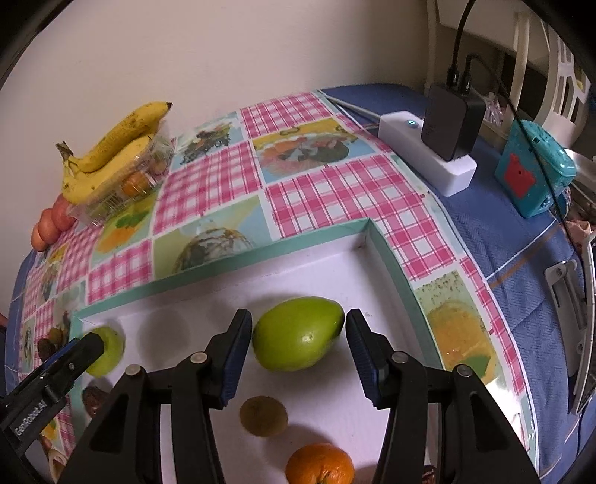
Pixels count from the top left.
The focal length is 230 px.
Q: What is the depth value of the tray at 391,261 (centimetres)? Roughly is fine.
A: ~13 cm
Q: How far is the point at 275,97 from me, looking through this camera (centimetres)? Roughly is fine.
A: ~33 cm
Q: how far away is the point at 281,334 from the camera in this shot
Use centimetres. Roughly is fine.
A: ~10 cm
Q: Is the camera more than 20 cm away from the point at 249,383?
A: no
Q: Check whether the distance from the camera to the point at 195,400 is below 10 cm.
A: yes
